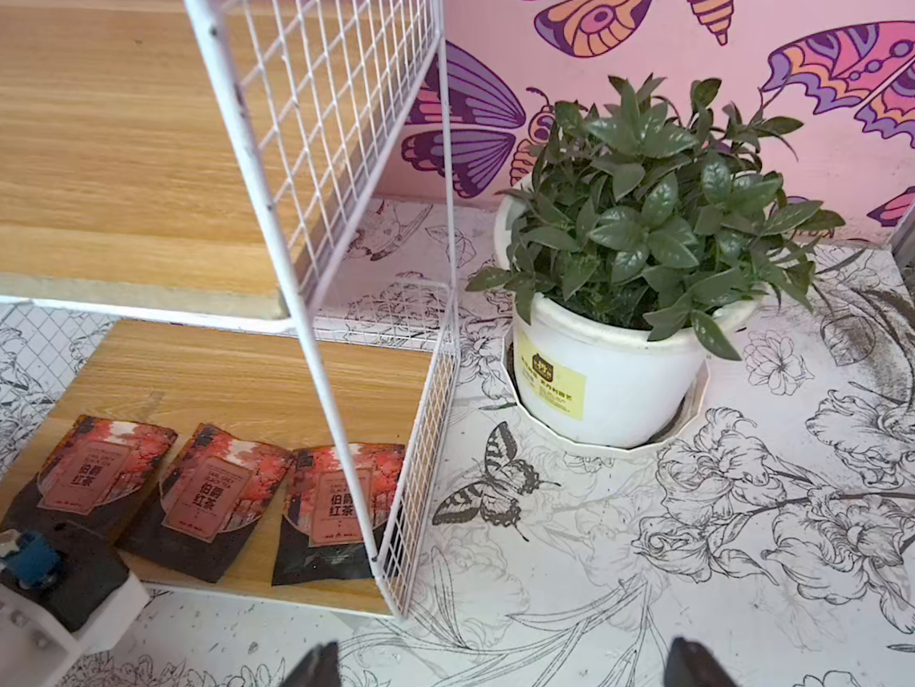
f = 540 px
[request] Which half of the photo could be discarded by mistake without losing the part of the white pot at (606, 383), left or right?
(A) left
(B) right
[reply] (A)
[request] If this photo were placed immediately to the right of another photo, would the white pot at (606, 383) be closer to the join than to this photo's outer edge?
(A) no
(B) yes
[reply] (A)
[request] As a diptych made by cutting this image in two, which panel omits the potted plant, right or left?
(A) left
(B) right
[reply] (A)
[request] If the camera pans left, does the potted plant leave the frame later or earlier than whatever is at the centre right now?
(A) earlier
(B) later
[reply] (A)
